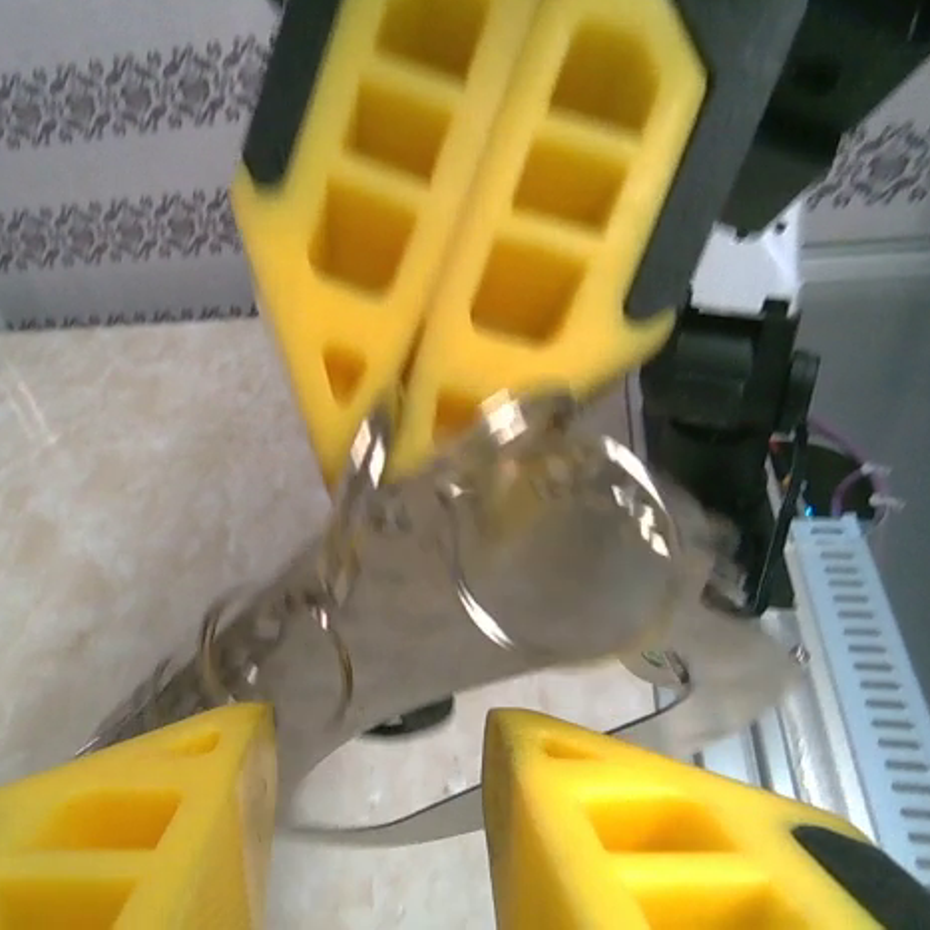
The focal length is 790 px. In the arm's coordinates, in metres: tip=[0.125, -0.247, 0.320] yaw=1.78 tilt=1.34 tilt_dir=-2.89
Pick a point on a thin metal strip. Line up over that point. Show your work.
Thin metal strip: pixel (919, 815)
Going straight down, the gripper lands at: (379, 744)
Gap right in the image ≈ 0.199 m
Gap up in the image ≈ 0.120 m (as if seen from straight overhead; perspective puts the point's pixel below the landing spot)
Image right, in the arm's axes = (cos(yaw), sin(yaw)) = (cos(1.78), sin(1.78)) = (-0.208, 0.978)
Image up, in the arm's axes = (-sin(yaw), cos(yaw)) = (-0.978, -0.208)
Move = gap right * image right + gap up * image up = 0.199 * (-0.208, 0.978) + 0.120 * (-0.978, -0.208) = (-0.159, 0.170) m
New position = tip + move = (0.125, -0.247) + (-0.159, 0.170) = (-0.034, -0.077) m
Length of the move = sqrt((-0.159)^2 + 0.170^2) = 0.233 m
Already lined up (within 0.02 m)? 0.233 >= 0.02, so no
